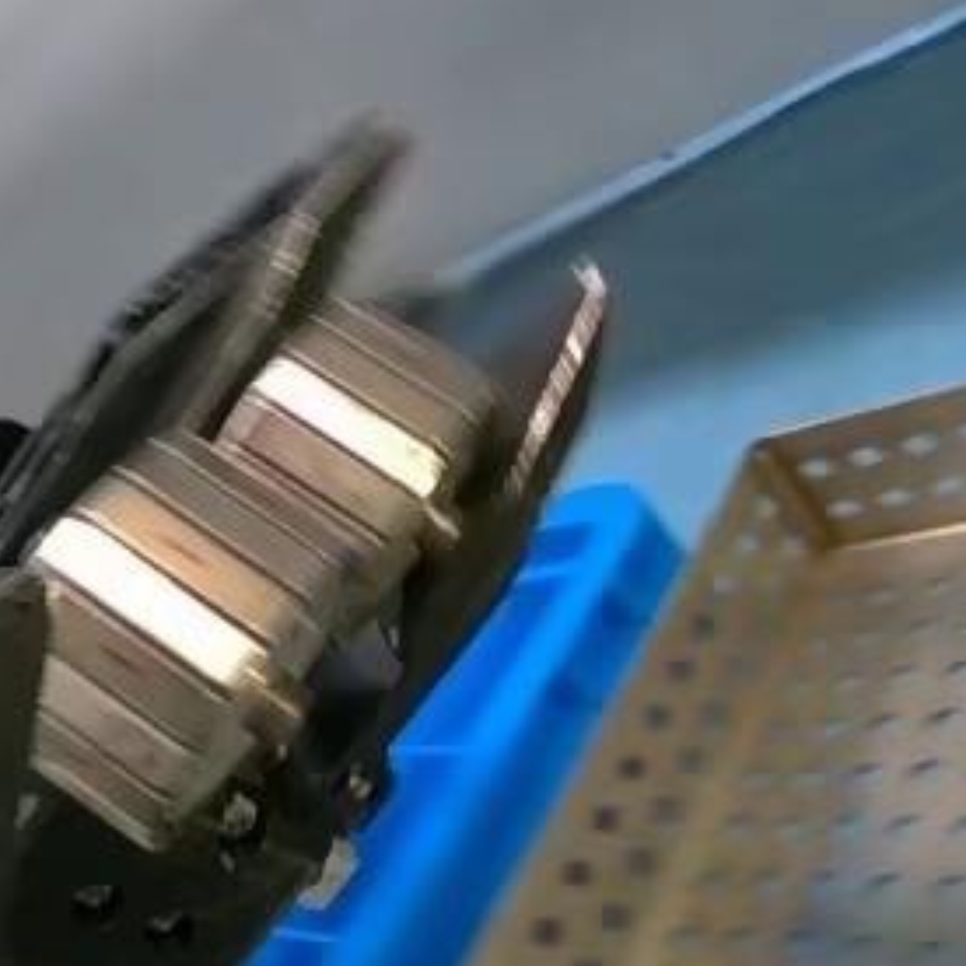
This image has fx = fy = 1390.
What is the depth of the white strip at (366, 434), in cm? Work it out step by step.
Physical size ≈ 2.1 cm
Edge pixels: (263, 368), (440, 481)
Size in the image = √((440 − 263)² + (481 − 368)²) = 210 px
Distance from the camera = focal length × physical size ÷ size in the image = 1390 × 2.1 ÷ 210 = 13.9 cm
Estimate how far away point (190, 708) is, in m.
0.123
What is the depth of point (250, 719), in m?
0.124
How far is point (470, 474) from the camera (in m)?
0.157
